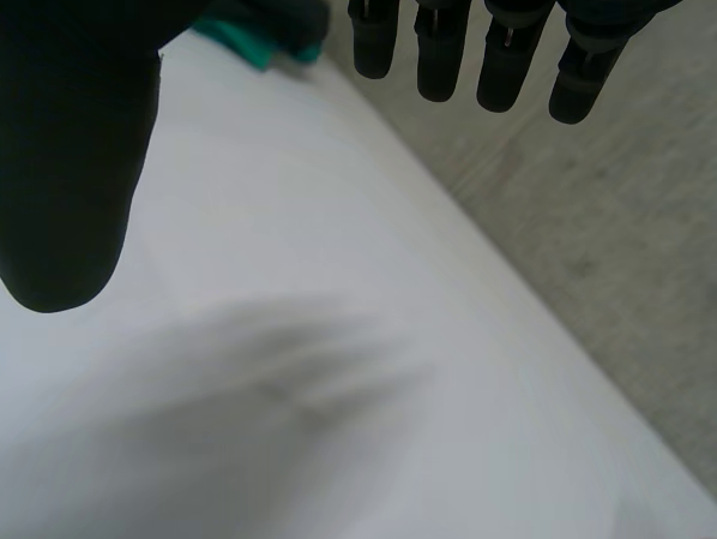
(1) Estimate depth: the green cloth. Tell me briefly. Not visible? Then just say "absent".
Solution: Seen from the camera, the green cloth lies at a depth of 53.4 centimetres.
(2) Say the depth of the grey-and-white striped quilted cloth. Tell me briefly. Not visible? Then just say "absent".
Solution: absent
